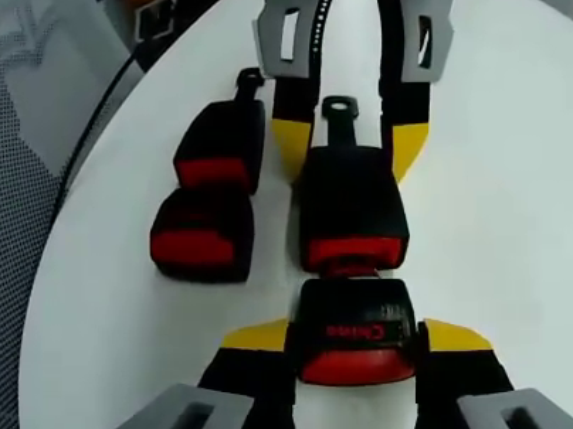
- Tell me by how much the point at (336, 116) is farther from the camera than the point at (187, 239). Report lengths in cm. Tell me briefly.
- It's 6.7 cm deeper.
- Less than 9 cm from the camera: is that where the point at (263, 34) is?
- no
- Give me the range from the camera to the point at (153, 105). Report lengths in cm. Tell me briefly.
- Close to 25.4 cm.
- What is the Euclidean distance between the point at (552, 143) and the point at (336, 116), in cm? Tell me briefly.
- Close to 20.4 cm.
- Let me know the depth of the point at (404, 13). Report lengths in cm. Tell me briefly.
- Roughly 11.2 cm.
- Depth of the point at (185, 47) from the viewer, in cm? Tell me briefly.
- 32.7 cm from the camera.
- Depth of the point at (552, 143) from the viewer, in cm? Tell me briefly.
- 18.9 cm from the camera.
